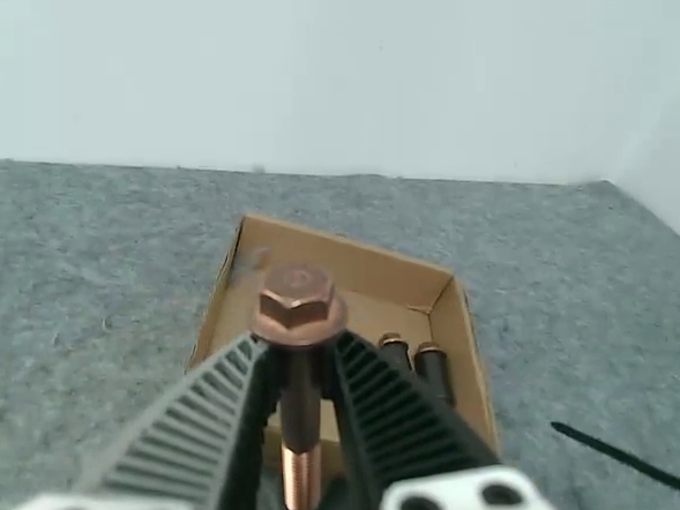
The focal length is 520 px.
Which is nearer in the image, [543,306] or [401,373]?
[401,373]

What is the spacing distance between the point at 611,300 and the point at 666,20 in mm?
310

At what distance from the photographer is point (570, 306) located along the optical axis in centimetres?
47.2

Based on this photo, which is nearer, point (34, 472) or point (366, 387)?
point (366, 387)

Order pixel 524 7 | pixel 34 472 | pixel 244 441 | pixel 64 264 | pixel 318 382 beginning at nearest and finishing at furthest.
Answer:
pixel 244 441 → pixel 318 382 → pixel 34 472 → pixel 64 264 → pixel 524 7

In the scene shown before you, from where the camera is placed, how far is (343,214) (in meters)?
0.481

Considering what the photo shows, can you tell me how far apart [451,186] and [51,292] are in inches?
16.18

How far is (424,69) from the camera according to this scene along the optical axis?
1.619 feet

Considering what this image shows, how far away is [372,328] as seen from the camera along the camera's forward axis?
0.367 metres

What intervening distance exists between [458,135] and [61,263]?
0.402 m

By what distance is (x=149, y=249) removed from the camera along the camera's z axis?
1.214ft

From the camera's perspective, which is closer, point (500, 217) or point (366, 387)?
point (366, 387)

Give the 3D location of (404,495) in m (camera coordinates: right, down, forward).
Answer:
(0.009, 0.033, 0.071)

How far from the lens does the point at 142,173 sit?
0.439 metres

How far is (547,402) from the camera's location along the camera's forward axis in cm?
37.2

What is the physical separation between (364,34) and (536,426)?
34.0 centimetres

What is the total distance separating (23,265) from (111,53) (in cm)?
17.0

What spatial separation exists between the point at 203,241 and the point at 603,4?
1.453ft

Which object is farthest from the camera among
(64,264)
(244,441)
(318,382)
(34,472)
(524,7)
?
(524,7)

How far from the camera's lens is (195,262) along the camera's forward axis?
0.371m

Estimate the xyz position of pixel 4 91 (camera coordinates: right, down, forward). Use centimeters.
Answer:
(-24.5, -11.9, 38.3)

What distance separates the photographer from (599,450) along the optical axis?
0.349 meters

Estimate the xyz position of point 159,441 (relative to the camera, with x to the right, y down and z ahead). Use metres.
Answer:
(-0.029, 0.030, 0.085)
